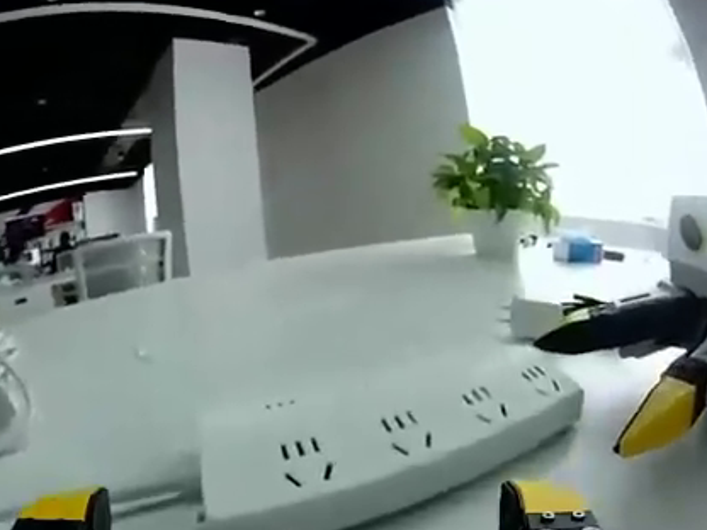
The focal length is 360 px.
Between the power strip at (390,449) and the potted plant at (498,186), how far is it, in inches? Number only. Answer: 34.0
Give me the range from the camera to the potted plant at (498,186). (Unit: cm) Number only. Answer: 86.4
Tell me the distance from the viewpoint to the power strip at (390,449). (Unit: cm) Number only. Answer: 13.2
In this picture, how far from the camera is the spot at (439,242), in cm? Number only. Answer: 146.2
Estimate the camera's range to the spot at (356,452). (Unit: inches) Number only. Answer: 5.1
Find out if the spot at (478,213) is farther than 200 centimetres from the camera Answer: No.
